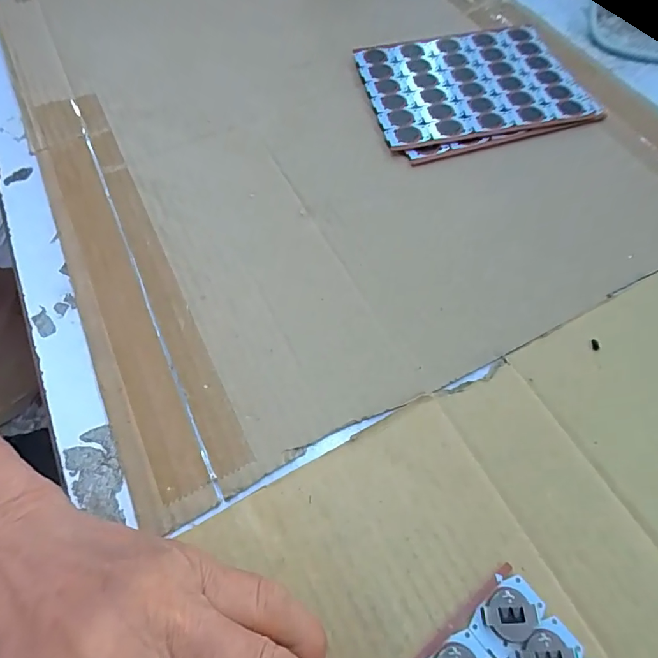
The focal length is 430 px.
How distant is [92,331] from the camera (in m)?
0.238

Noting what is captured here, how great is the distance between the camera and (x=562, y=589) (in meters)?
0.178

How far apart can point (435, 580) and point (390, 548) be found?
0.071ft

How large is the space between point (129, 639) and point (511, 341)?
20.6 centimetres

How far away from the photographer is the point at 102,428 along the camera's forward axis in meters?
0.213

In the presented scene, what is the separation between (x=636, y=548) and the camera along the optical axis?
184 mm

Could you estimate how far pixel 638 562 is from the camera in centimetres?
18.2

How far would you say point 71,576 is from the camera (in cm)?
14.0

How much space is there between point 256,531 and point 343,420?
63mm

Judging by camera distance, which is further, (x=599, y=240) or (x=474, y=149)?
(x=474, y=149)

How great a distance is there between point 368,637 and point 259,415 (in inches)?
4.08

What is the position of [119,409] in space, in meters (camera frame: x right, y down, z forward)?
(-0.106, 0.040, 0.216)

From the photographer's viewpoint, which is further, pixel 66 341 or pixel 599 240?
pixel 599 240

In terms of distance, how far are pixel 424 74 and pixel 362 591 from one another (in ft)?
1.152

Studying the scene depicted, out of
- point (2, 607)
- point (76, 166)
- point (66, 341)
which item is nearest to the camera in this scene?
point (2, 607)

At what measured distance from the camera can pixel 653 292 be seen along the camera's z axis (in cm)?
24.7

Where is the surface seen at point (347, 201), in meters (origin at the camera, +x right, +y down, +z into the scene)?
(0.011, -0.081, 0.270)

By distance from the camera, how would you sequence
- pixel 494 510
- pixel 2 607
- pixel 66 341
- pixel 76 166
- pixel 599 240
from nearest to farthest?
pixel 2 607 → pixel 494 510 → pixel 66 341 → pixel 599 240 → pixel 76 166

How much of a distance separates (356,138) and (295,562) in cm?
27.5

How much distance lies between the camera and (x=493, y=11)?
39.4 cm

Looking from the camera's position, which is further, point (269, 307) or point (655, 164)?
point (655, 164)

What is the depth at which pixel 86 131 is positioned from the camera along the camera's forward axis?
30.8 centimetres

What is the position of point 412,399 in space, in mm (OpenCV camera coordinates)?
(42, 36, 217)
